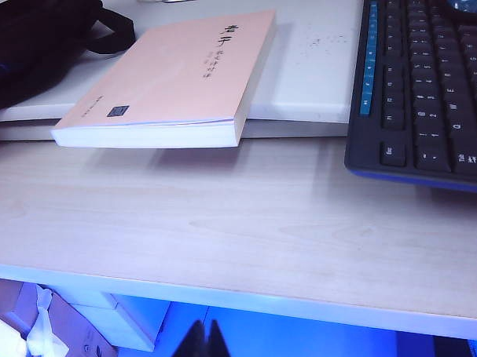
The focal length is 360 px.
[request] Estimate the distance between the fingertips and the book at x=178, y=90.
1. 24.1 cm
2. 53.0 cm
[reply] 1. 24.1 cm
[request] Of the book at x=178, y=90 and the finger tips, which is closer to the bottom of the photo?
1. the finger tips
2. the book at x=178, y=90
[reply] 1. the finger tips
